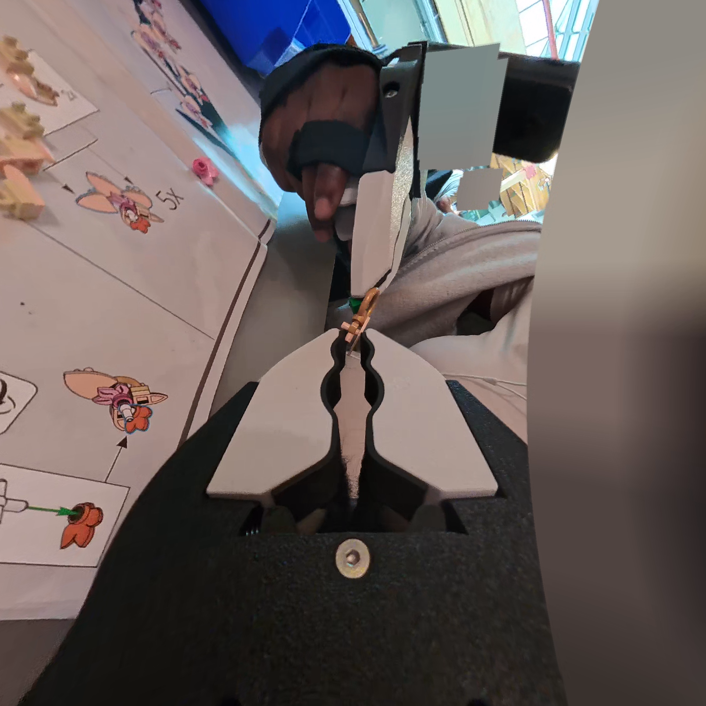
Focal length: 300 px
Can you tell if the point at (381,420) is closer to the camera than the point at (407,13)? Yes.
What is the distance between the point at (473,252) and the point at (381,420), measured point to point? Approx. 30.4 cm.
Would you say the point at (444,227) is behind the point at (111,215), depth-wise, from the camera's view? Yes.
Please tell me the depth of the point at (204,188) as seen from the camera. Approx. 18.1 cm.
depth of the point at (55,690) Approx. 4.0 cm.
